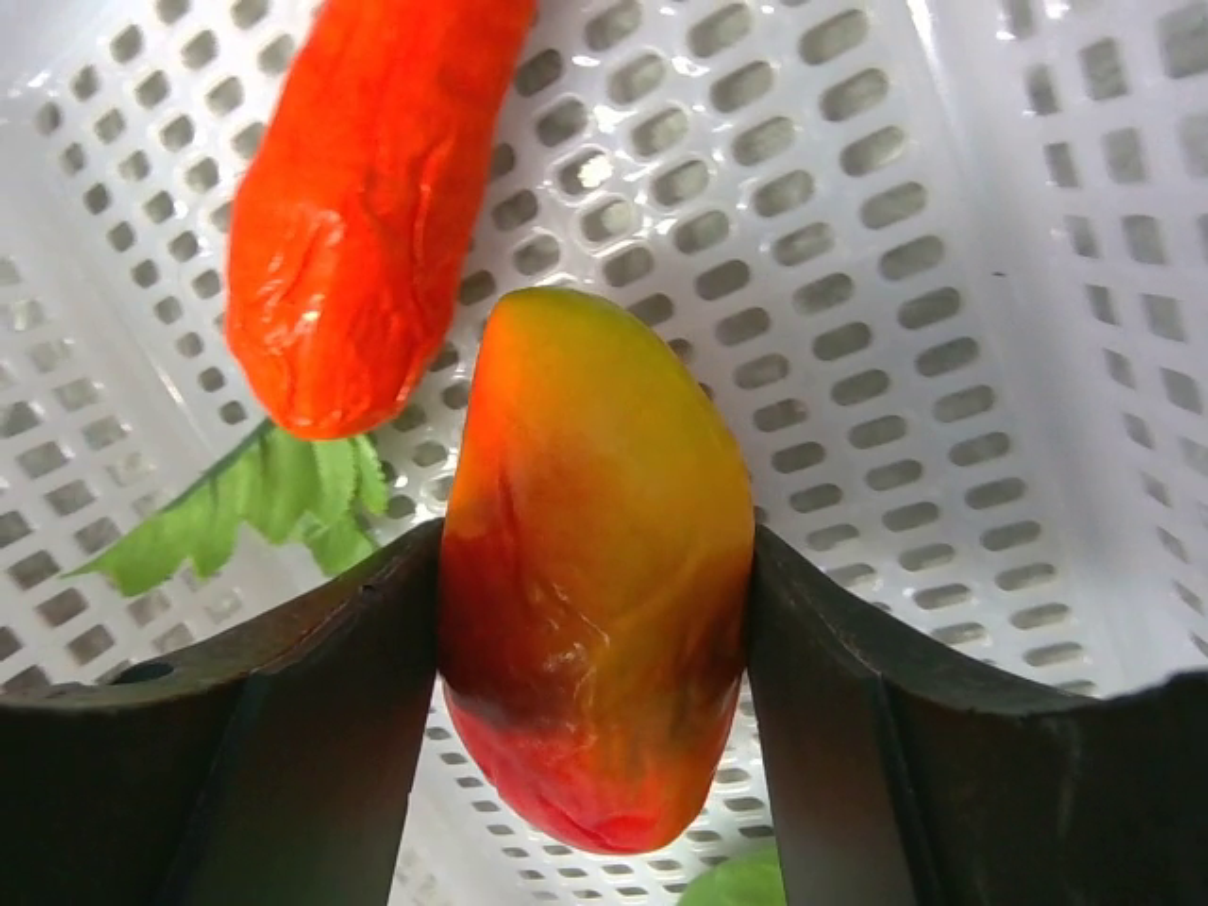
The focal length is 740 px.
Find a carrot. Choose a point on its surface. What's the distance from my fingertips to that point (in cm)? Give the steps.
Where the fingertips would meet: at (592, 541), depth ≈ 14.9 cm
Carrot: at (359, 197), depth ≈ 11.5 cm
Forward = object depth - fingertip depth = 11.5 - 14.9 = -3.4 cm
Right of the fingertips ≈ -3.5 cm
Down from the fingertips ≈ -5.8 cm
Total distance = √(forward² + right² + down²) = √((-3.4)² + (-3.5)² + (-5.8)²) = 7.6 cm
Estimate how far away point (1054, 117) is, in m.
0.099
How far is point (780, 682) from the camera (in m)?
0.110
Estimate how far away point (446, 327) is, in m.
0.136
